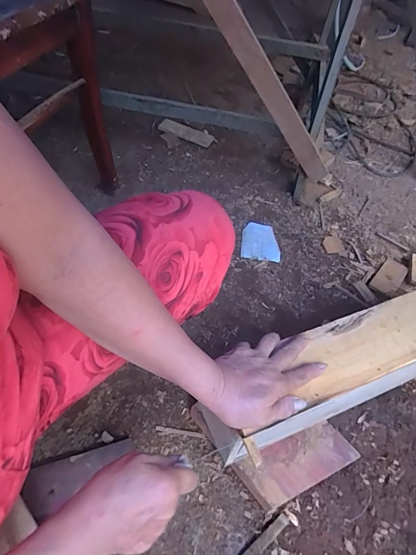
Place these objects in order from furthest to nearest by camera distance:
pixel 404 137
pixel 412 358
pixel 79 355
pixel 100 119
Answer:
pixel 404 137, pixel 100 119, pixel 412 358, pixel 79 355

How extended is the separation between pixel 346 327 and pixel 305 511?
287 millimetres

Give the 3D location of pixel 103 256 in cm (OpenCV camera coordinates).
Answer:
(-8.3, -1.7, 27.6)

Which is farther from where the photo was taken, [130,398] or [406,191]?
[406,191]

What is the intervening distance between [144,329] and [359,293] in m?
0.61

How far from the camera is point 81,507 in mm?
280

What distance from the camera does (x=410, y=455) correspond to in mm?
591

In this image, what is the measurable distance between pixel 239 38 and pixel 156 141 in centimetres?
45.6

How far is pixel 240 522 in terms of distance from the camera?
1.673 ft

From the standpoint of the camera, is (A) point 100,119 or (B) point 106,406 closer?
(B) point 106,406

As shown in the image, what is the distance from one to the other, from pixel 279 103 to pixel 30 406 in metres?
0.74

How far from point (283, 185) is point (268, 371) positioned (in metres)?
0.73

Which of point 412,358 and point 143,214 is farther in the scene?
point 412,358

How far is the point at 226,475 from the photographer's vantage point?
21.42 inches

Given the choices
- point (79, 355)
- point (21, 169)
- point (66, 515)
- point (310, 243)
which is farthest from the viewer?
point (310, 243)

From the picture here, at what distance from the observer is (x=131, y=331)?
1.000 ft

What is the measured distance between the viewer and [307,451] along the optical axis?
0.54 meters

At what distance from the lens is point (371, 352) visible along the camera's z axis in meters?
0.46

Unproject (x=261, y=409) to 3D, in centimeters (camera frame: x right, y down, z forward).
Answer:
(5.6, 13.6, 36.2)

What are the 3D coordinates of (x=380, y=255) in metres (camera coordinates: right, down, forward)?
(0.428, -0.055, 0.868)

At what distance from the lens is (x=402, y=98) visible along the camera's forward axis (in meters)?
1.47

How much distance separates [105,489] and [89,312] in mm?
149

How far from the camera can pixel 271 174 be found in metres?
1.04
